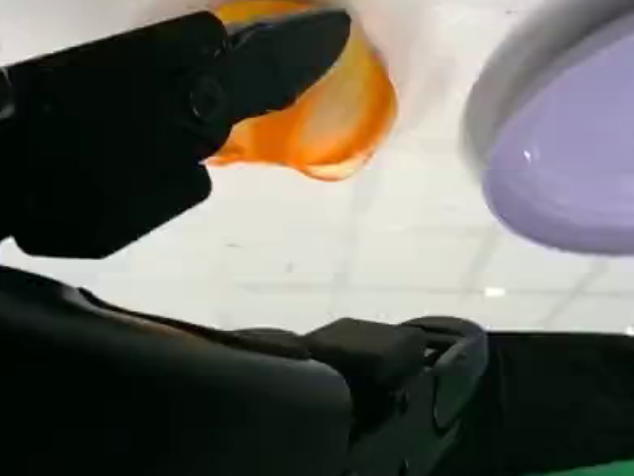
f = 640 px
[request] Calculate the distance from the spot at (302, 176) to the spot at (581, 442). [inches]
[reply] Roughly 28.0 in
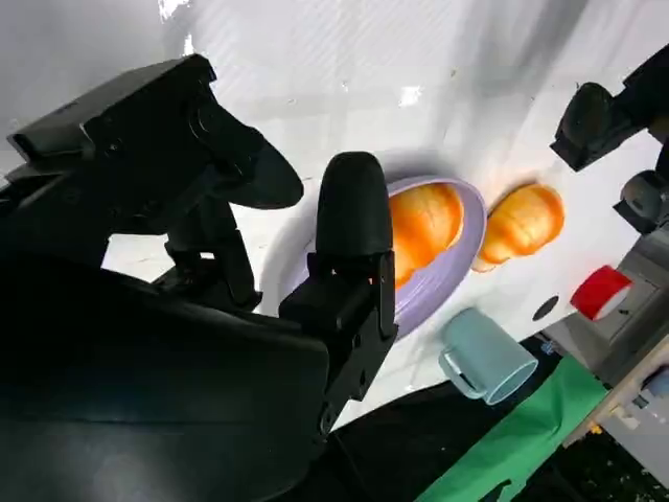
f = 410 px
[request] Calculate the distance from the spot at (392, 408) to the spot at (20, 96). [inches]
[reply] Roughly 37.2 in
